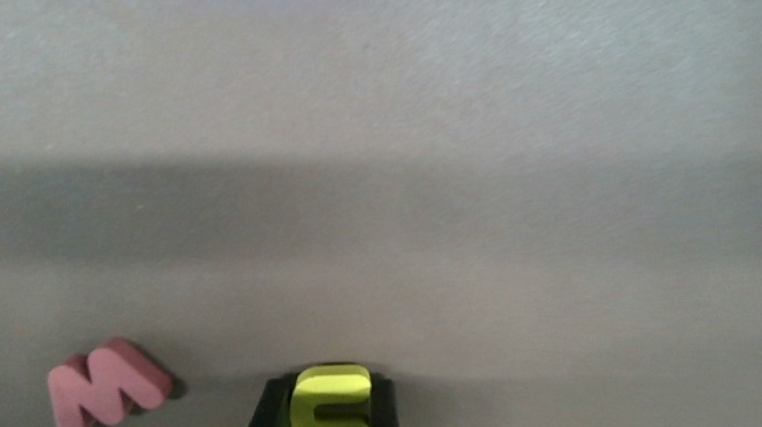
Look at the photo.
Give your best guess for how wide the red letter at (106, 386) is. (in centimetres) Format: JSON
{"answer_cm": 2.4}
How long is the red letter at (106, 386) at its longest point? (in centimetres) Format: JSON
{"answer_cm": 3.5}
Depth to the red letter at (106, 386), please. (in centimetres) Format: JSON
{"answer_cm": 15.6}
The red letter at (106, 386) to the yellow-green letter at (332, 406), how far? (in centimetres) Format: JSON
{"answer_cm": 7.0}
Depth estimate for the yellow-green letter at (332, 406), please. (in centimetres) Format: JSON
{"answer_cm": 14.8}
